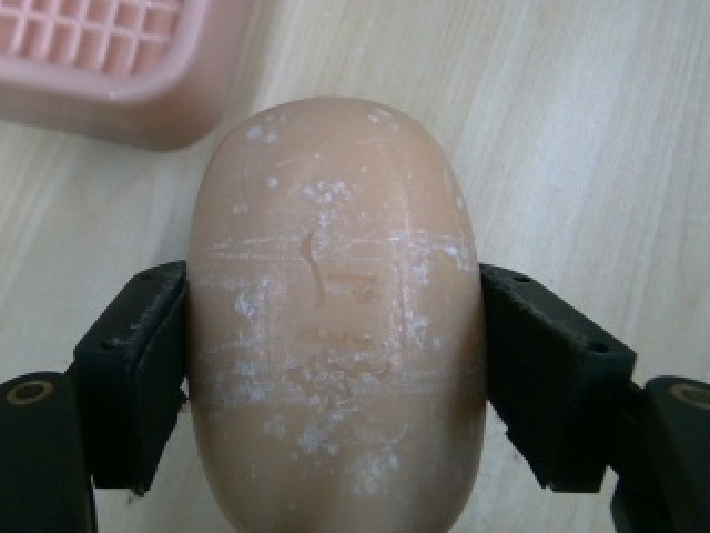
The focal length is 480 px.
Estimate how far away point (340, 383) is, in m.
0.07
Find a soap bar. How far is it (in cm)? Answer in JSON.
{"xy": [336, 371], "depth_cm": 7.4}
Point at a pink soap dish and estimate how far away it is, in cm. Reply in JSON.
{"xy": [112, 69], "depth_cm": 12.7}
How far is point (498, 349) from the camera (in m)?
0.09
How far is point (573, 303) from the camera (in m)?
0.14
